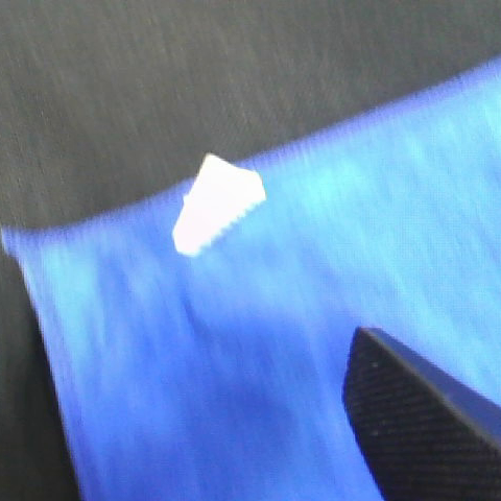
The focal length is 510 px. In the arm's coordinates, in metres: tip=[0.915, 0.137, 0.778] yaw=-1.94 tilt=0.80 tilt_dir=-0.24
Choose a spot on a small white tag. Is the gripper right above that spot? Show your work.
Small white tag: at (216, 204)
Going straight down, the gripper lands at: (190, 387)
Offset right in the image: about 0.010 m
Offset up in the image: about 0.063 m
Image right, in the arm's axes = (cos(yaw), sin(yaw)) = (cos(-1.94), sin(-1.94)) = (-0.361, -0.933)
Image up, in the arm's axes = (-sin(yaw), cos(yaw)) = (0.933, -0.361)
Move = offset right * image right + offset up * image up = 0.010 * (-0.361, -0.933) + 0.063 * (0.933, -0.361) = (0.055, -0.032) m
New position = tip + move = (0.915, 0.137) + (0.055, -0.032) = (0.970, 0.105) m
Distance to move = sqrt(0.055^2 + (-0.032)^2) = 0.064 m
Lined up (within 0.02 m)? 0.064 >= 0.02, so no
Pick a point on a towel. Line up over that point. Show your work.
Towel: at (188, 346)
Going straight down, the gripper lands at: (190, 387)
Offset right in the image: about 0.000 m
Offset up in the image: about 0.013 m
Image right, in the arm's axes = (cos(yaw), sin(yaw)) = (cos(-1.94), sin(-1.94)) = (-0.361, -0.933)
Image up, in the arm's axes = (-sin(yaw), cos(yaw)) = (0.933, -0.361)
Move = offset right * image right + offset up * image up = 0.000 * (-0.361, -0.933) + 0.013 * (0.933, -0.361) = (0.012, -0.005) m
New position = tip + move = (0.915, 0.137) + (0.012, -0.005) = (0.927, 0.132) m
Distance to move = sqrt(0.012^2 + (-0.005)^2) = 0.013 m
Lined up already (within 0.02 m)? 0.013 < 0.02, so yes
